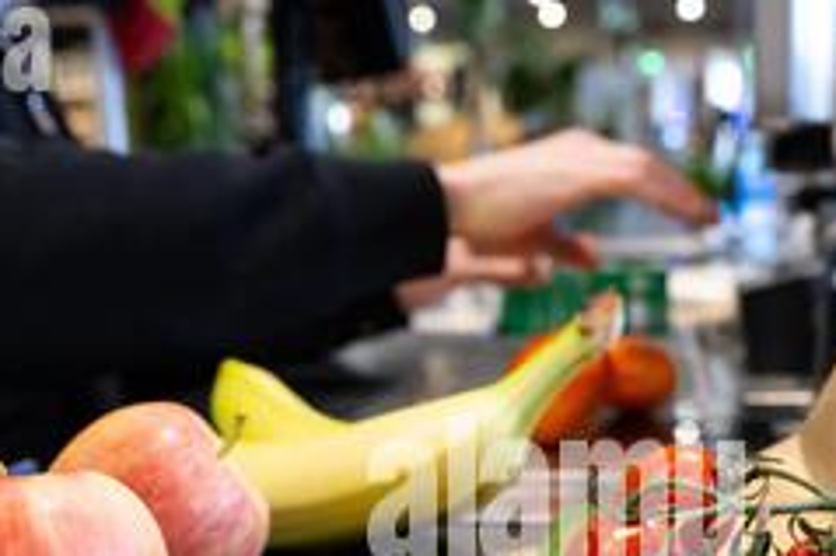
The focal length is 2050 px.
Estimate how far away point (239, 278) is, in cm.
89.1
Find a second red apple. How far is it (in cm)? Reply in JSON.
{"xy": [180, 494], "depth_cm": 61.8}
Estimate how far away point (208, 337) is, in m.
0.910
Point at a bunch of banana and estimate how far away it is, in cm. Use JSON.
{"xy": [393, 445], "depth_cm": 70.0}
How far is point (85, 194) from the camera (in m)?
0.860
